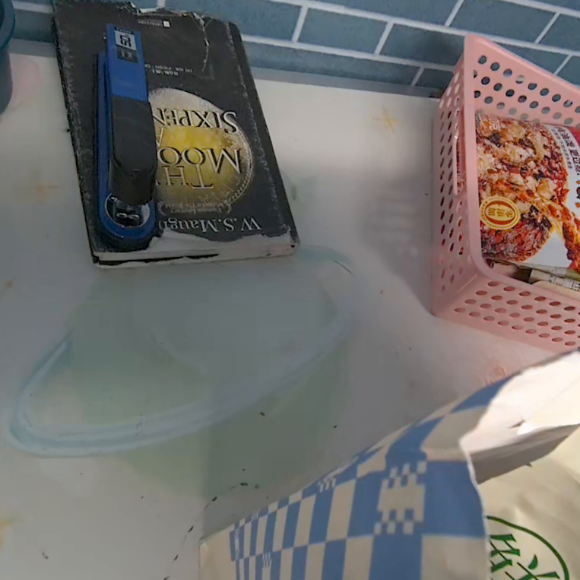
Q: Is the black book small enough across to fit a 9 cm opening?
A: no
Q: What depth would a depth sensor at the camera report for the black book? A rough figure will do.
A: 38 cm
